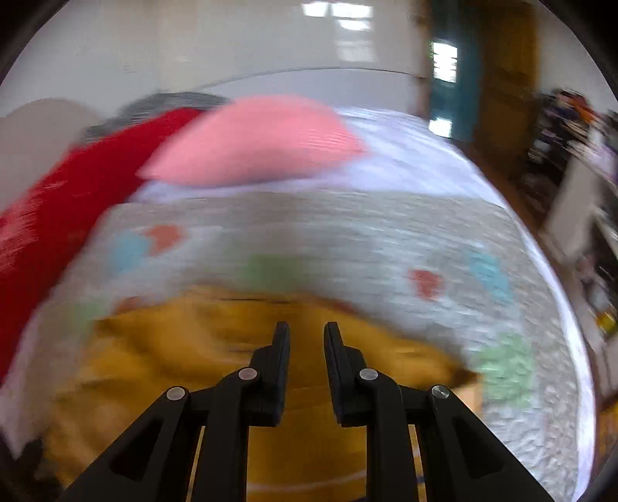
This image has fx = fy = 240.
Is the surface at (457, 192) less than 20 cm out from the lens? (yes/no)
Answer:
No.
the depth at the garment at (216, 366) in centimetres?
Answer:
20.1 cm.
Depth estimate for the surface at (275, 318), please. Report lengths in centimetres.
Answer:
22.9 cm.
How far is the surface at (275, 318) away from the garment at (216, 366) in centimetres?
Answer:
7.6 cm.
Is it the surface at (153, 290) or the surface at (298, 167) that's farther from the camera?
Answer:
The surface at (298, 167).
Check which of the surface at (236, 253) and the surface at (373, 278) is farther from the camera.
Answer:
The surface at (236, 253).
What's the range from the camera to the surface at (301, 234) in centimetres?
Answer:
32.5 cm.
Measure how far the surface at (301, 234) and the surface at (373, 278) are from each other. Report lengths in centimetres.
Answer:
11.7 cm.
